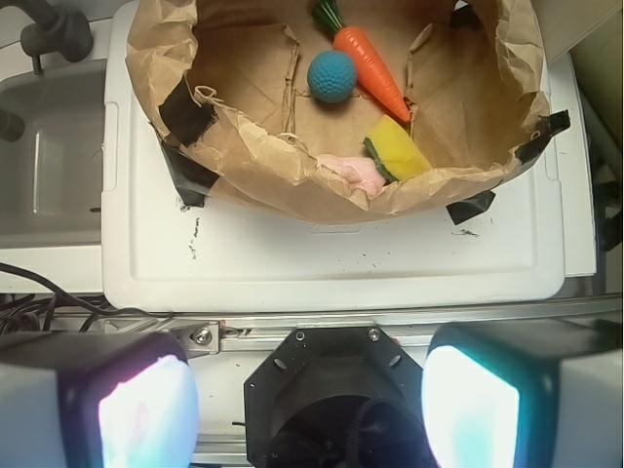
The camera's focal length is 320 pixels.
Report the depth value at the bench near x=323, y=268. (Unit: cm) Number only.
27.6
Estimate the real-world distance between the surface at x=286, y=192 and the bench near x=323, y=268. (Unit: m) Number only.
0.120
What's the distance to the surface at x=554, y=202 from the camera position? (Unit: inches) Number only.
10.7
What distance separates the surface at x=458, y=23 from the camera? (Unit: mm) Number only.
271
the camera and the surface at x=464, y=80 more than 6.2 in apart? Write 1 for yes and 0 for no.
1
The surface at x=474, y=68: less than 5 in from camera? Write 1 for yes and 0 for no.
0
